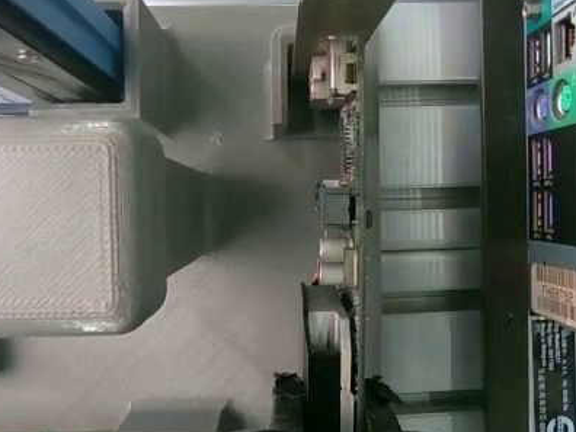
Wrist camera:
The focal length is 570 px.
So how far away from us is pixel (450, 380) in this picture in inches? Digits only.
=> 8.7
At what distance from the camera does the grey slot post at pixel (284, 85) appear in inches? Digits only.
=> 7.1
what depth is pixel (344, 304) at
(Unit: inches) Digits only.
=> 5.8
